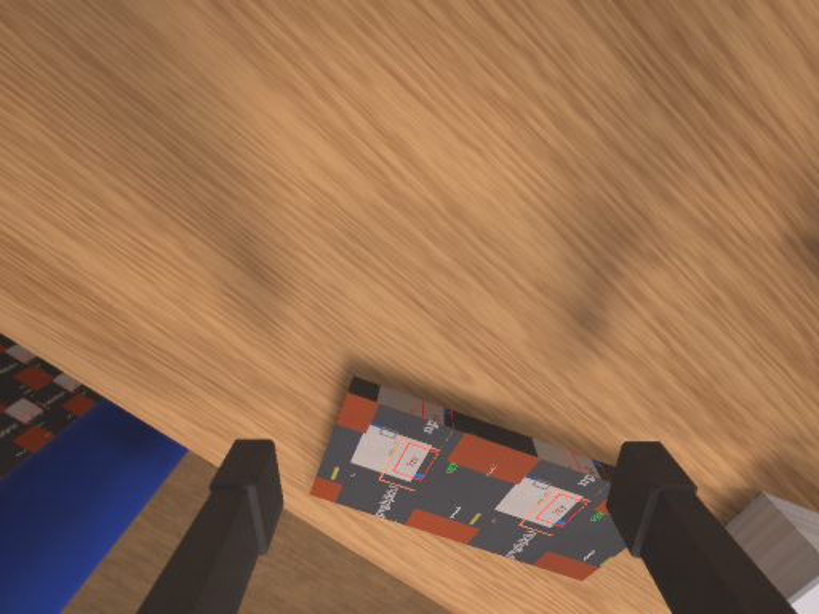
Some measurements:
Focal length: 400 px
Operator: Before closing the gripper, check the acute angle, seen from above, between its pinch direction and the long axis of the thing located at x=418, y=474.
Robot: 20°.
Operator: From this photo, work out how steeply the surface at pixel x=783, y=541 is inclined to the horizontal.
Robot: 90°.
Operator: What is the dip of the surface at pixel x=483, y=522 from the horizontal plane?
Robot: 9°.
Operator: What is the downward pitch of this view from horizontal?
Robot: 67°.
